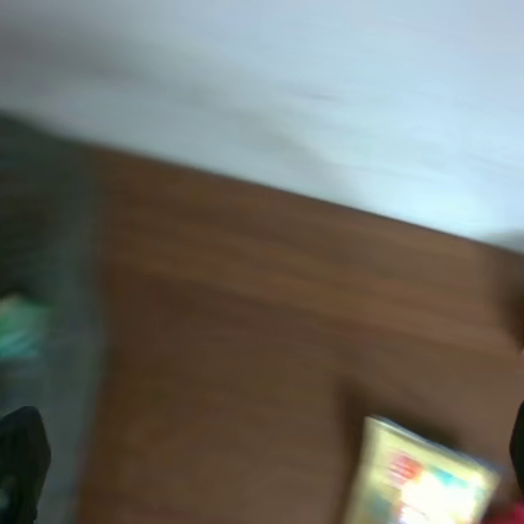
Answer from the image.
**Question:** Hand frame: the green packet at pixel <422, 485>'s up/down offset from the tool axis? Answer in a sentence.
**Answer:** I'd say 31.9 centimeters down.

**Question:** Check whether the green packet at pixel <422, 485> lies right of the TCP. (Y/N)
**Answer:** Y

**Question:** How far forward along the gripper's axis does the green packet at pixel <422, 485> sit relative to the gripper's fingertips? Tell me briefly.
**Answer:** Something like 24.2 centimeters.

